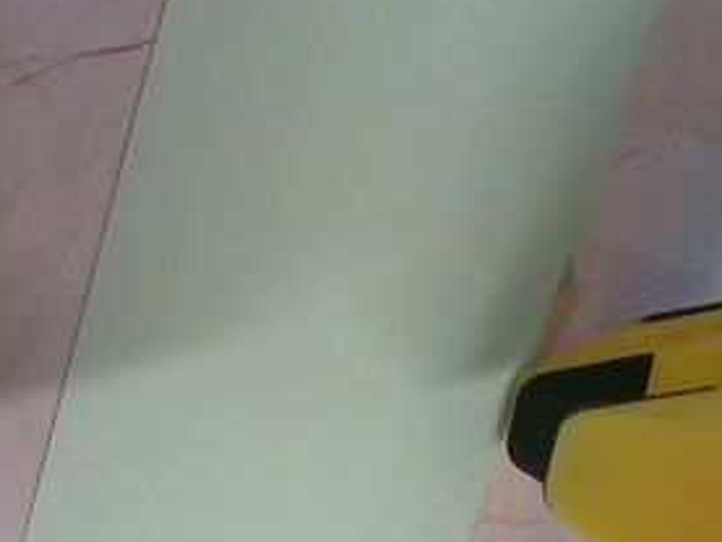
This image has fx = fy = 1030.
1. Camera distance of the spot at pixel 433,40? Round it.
Estimated at 13 centimeters.
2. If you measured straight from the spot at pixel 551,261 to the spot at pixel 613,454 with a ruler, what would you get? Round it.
Roughly 4 centimeters.
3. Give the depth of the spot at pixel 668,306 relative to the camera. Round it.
Roughly 23 centimeters.
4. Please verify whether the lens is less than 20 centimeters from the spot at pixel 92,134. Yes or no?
yes
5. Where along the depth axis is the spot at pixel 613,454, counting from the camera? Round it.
15 centimeters from the camera.
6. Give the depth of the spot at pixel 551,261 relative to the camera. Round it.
It's 18 centimeters away.
